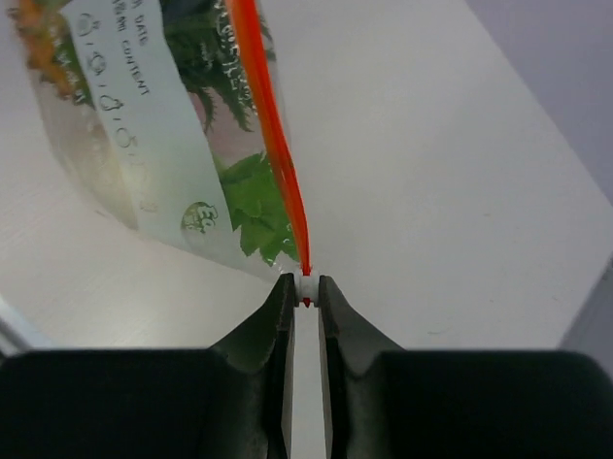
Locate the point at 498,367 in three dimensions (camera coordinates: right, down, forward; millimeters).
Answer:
(17, 12, 33)

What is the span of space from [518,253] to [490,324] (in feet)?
0.381

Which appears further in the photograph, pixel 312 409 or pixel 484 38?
pixel 484 38

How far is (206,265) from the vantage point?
1.322 feet

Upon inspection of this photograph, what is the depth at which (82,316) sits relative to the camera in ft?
1.179

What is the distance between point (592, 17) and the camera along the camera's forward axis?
0.481 metres

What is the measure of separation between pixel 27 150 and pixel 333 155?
1.043 feet

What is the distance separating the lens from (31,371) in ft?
0.109

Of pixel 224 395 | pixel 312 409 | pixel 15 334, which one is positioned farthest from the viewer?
pixel 312 409

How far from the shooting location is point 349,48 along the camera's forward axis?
1.628 ft

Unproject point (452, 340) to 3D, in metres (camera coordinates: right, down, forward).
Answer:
(0.191, 0.145, 0.492)

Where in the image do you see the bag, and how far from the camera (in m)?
(142,122), 0.156 m

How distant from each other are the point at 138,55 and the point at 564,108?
25.34 inches

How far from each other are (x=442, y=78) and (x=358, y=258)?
0.296 m

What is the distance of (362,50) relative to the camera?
0.502 m

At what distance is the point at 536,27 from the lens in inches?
20.88

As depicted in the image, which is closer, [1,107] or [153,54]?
[153,54]

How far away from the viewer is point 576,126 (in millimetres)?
587
